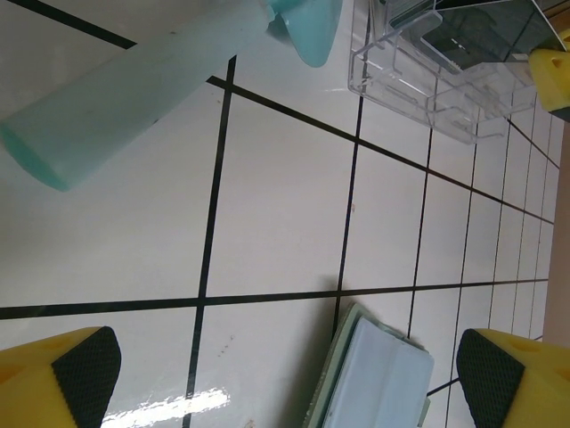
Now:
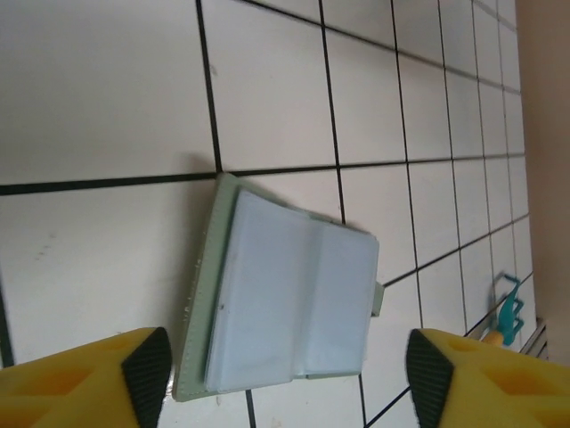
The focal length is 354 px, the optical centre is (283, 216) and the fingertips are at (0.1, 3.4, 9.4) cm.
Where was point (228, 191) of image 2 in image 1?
[352, 317]
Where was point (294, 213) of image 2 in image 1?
[386, 335]
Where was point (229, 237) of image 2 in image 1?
[345, 356]
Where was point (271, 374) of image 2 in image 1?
out of view
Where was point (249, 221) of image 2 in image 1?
[358, 341]
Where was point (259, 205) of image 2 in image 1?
[368, 329]
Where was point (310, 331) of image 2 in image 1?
out of view
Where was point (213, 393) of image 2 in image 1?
out of view
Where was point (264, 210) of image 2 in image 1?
[370, 334]
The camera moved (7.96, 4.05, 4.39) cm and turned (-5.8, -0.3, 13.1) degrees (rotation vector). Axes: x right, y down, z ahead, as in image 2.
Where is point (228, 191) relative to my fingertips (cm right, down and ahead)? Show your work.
In image 1: (352, 317)
Lens distortion: small
With the camera's turn undone = (352, 317) rotated by (5.8, 0.3, -13.1) degrees = (369, 262)
Shift in x = 369 − 228 = 141 px
Pixels from centre = 369 − 283 = 86 px
Depth = (focal length × move right − pixels from centre × move ahead) ÷ shift = (354 × 7.96 − 86 × 4.39) ÷ 141 = (2817.84 − 377.54) ÷ 141 = 2440.3 ÷ 141 = 17.3 cm
Right of the camera = (x − centre x) × depth ÷ focal length = (228 − 283) × 17.3 ÷ 354 = -2.7 cm
Down from the camera = (y − centre y) × depth ÷ focal length = (191 − 216) × 17.3 ÷ 354 = -1.2 cm
From the fingertips = (right, down, depth) − fingertips = (-2.7, -1.2, 17.3) − (0.1, 3.4, 9.4) = (-2.8, -4.6, 7.9) cm
Between the fingers? no
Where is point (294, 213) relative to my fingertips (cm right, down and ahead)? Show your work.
In image 1: (386, 335)
Lens distortion: small
With the camera's turn undone = (386, 335) rotated by (5.8, 0.3, -13.1) degrees = (405, 271)
Shift in x = 405 − 294 = 111 px
Pixels from centre = 405 − 283 = 122 px
Depth = (focal length × move right − pixels from centre × move ahead) ÷ shift = (354 × 7.96 − 122 × 4.39) ÷ 111 = (2817.84 − 535.58) ÷ 111 = 2282.26 ÷ 111 = 20.6 cm
Right of the camera = (x − centre x) × depth ÷ focal length = (294 − 283) × 20.6 ÷ 354 = 0.6 cm
Down from the camera = (y − centre y) × depth ÷ focal length = (213 − 216) × 20.6 ÷ 354 = -0.2 cm
From the fingertips = (right, down, depth) − fingertips = (0.6, -0.2, 20.6) − (0.1, 3.4, 9.4) = (0.5, -3.6, 11.2) cm
Between the fingers? no
